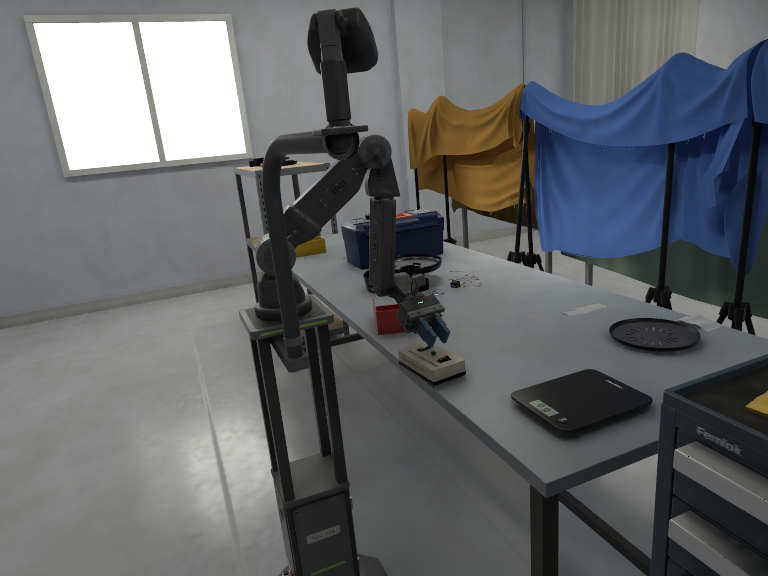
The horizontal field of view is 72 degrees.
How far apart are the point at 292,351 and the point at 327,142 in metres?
0.466

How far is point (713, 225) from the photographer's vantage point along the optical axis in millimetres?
1804

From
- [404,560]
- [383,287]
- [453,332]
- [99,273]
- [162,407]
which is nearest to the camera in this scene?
[383,287]

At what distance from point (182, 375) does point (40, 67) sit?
284.0cm

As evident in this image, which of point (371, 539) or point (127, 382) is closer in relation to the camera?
point (371, 539)

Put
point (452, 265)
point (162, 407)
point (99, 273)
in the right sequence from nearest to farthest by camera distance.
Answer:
point (452, 265)
point (162, 407)
point (99, 273)

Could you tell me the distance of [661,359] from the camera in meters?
1.197

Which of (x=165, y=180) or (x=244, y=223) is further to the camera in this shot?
(x=165, y=180)

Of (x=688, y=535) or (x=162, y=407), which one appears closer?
(x=688, y=535)

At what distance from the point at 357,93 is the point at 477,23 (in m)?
1.523

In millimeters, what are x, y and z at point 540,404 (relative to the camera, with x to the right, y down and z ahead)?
(300, 223, 1020)

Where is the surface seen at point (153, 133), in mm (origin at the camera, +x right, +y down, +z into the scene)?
(-1984, -1330, 4580)

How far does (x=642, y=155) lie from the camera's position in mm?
2028

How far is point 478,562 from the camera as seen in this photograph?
1.641 metres

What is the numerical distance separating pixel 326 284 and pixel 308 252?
57.5 centimetres

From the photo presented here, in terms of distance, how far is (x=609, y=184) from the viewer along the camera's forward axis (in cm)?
221.2

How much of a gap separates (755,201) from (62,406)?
10.979ft

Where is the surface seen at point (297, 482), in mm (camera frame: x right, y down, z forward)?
(-221, 496, 1357)

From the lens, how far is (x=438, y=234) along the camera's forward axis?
7.679 ft

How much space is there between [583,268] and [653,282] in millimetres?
2102

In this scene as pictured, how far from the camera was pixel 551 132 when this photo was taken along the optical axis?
246.4cm

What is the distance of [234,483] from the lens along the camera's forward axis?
2.136 meters

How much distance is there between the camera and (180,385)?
3.075 metres
